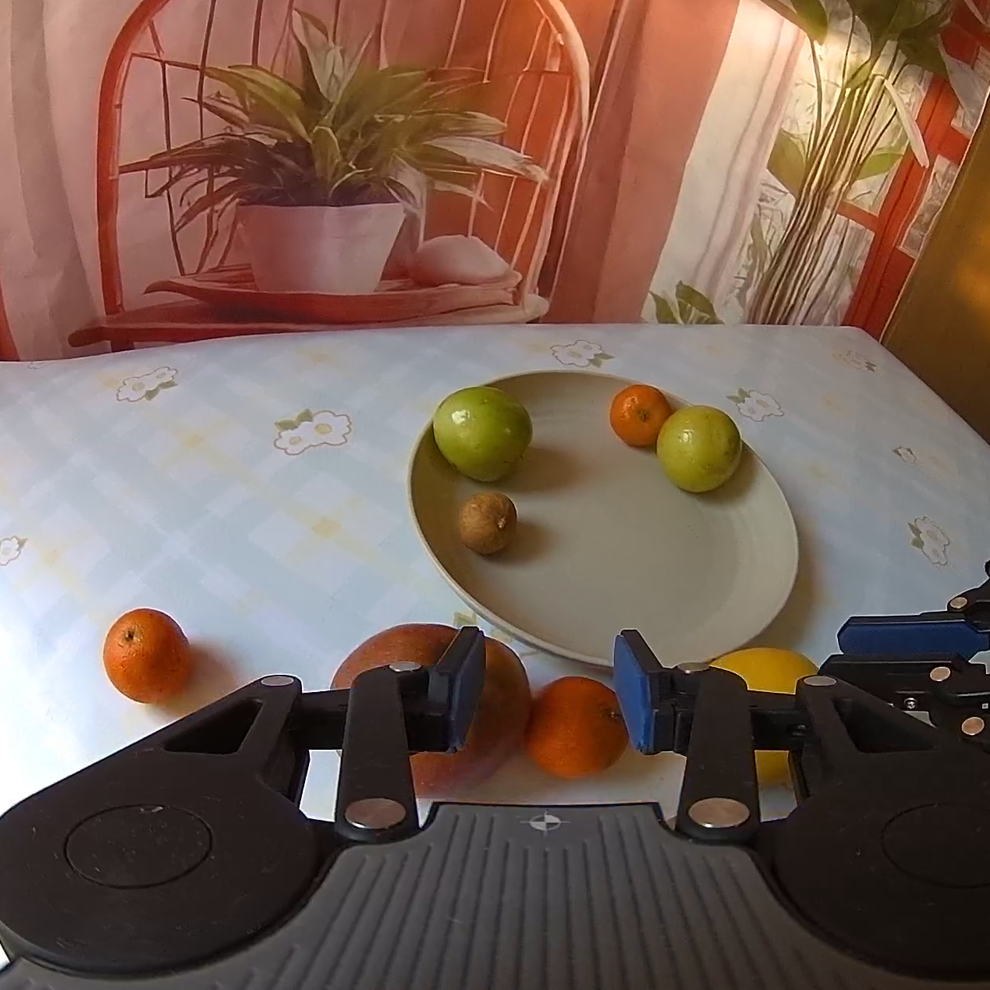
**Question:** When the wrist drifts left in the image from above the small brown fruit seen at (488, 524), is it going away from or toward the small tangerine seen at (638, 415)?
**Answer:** away from

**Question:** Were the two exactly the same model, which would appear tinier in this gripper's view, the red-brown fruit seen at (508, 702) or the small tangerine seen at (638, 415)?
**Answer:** the small tangerine

